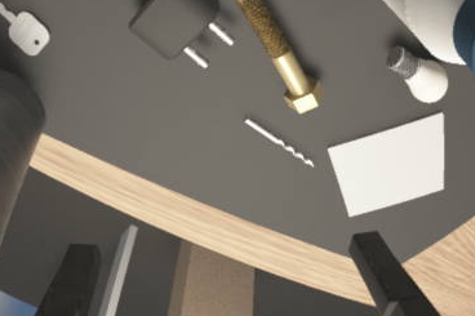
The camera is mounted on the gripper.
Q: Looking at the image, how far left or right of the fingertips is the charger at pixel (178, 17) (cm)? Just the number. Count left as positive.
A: 1.6
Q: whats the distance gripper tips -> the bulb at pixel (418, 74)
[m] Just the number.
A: 0.139
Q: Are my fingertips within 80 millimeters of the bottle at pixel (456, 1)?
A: nope
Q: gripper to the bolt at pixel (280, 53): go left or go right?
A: right
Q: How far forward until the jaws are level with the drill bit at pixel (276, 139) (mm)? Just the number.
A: 122
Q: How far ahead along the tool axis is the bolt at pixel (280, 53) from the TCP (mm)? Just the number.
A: 92
